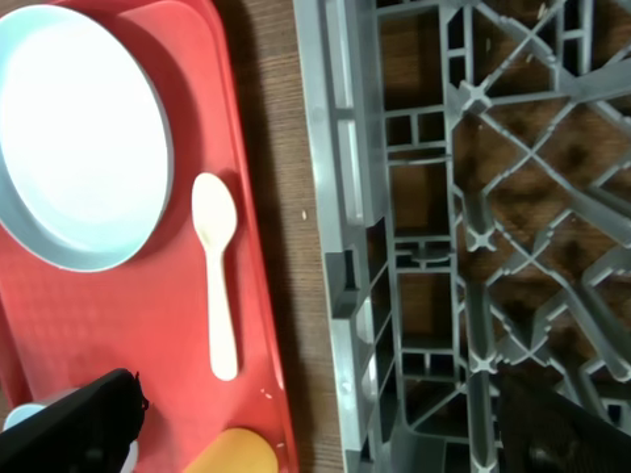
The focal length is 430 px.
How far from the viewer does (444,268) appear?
244mm

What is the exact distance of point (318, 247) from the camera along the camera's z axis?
285mm

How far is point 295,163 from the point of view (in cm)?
27.6

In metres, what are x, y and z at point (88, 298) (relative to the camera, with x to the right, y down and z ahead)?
(-0.193, 0.053, 0.362)

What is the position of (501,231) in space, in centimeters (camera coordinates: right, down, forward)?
(9.9, -0.2, 22.6)

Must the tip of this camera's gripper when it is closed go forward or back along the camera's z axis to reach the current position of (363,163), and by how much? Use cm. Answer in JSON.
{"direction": "forward", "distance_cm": 9.6}

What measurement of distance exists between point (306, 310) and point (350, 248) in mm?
121

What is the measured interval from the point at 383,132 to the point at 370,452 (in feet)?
0.559

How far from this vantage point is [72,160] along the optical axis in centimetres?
32.6

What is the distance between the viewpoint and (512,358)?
230mm

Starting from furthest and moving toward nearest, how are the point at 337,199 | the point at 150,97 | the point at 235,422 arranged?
the point at 235,422 > the point at 150,97 > the point at 337,199

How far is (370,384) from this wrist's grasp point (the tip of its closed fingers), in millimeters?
130

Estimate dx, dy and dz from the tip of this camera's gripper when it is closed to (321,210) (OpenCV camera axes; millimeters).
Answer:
(2, -45, 78)

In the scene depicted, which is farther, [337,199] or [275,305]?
[275,305]

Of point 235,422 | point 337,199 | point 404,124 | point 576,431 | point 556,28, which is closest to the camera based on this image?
point 576,431

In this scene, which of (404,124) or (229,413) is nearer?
(404,124)

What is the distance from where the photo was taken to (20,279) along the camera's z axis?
15.06 inches

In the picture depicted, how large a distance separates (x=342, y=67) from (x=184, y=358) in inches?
10.47

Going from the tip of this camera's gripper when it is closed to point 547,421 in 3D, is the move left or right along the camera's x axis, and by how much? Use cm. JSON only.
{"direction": "right", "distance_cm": 4.1}

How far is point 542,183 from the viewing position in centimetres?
23.3

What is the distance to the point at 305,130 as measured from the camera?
26.8 centimetres

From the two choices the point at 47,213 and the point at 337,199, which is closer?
the point at 337,199

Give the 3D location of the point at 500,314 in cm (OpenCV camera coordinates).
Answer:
(10.5, 4.4, 24.2)

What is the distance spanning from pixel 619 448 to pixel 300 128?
23.6 centimetres

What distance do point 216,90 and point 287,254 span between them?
4.65 inches

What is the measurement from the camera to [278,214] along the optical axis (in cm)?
28.8

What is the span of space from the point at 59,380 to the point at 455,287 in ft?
1.223
